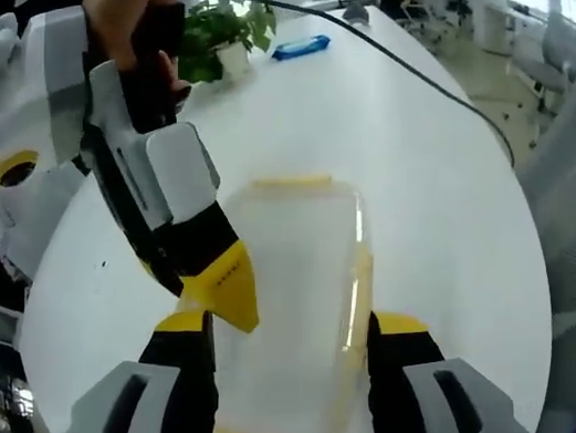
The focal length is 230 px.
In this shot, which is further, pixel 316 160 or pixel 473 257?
pixel 316 160

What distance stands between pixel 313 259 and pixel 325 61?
50.8 cm

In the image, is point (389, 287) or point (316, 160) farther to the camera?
point (316, 160)

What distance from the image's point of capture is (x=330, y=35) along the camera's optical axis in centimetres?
64.8

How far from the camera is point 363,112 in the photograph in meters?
0.310

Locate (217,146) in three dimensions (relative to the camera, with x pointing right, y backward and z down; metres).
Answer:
(-0.123, -0.382, -0.120)

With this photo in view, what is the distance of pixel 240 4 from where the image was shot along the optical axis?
1.453 feet

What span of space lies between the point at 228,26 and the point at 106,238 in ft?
1.863

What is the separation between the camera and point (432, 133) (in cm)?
24.4

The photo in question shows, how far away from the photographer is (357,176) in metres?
0.246

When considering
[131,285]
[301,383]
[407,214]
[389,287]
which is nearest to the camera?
[301,383]

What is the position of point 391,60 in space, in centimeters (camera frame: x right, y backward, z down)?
(23.3, -39.9, -34.2)

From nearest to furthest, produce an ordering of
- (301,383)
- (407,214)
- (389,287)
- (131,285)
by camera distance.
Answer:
(301,383) → (389,287) → (407,214) → (131,285)

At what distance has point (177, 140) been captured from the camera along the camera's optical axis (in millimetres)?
61

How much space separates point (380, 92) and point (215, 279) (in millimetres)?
384

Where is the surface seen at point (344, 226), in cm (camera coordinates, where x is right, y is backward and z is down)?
(5.3, -21.6, 1.0)

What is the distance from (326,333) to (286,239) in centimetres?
9.8

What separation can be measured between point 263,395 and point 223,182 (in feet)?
0.868

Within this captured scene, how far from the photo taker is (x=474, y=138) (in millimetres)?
217

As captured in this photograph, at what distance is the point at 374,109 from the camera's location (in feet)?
1.007

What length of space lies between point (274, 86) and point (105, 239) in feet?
1.566

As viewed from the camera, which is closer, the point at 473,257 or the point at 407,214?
the point at 473,257

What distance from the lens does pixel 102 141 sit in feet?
0.284
